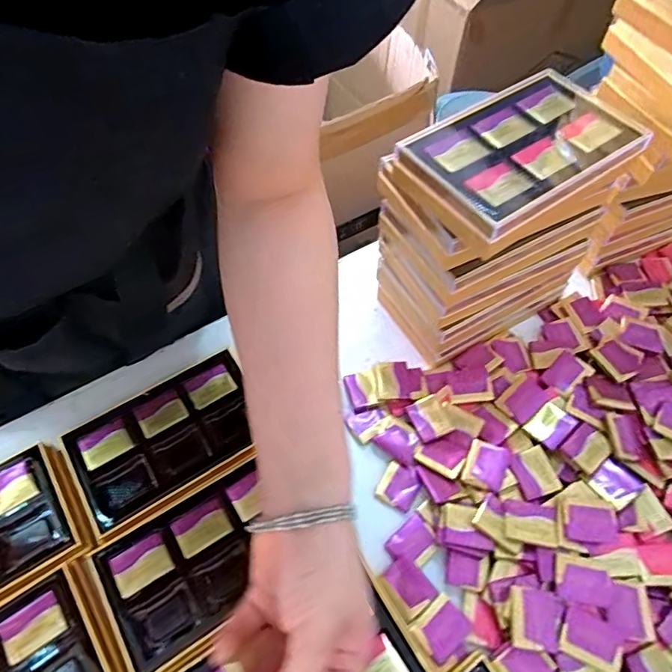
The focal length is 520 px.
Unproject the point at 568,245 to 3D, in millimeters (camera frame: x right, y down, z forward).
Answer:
(227, -88, 503)

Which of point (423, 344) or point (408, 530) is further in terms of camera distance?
point (423, 344)

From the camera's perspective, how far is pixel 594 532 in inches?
15.89

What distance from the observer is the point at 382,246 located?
0.50 m

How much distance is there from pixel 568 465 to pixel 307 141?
340mm

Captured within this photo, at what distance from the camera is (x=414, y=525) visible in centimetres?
43.0

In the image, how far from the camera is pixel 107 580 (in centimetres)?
38.5

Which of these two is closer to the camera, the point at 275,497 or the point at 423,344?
the point at 275,497

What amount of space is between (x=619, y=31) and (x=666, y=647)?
1.601 ft

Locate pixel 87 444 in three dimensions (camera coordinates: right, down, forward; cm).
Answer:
(-21.2, 9.2, 44.0)

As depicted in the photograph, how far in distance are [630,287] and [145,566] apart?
0.55 meters

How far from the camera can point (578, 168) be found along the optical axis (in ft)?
1.67

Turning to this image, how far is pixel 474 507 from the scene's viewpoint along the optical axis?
42.4 cm

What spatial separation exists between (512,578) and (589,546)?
0.211 feet

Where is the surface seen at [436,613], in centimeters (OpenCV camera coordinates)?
(7.7, 21.2, 39.4)

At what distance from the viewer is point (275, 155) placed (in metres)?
0.30

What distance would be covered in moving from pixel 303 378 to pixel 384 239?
226 millimetres

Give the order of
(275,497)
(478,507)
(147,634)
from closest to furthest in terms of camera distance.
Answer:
(275,497)
(147,634)
(478,507)

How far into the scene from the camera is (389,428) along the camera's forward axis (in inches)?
18.62

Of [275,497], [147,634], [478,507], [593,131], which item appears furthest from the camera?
[593,131]

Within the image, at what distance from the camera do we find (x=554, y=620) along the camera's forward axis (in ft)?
1.25

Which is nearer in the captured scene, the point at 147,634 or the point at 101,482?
the point at 147,634

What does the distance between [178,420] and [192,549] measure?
0.360 ft
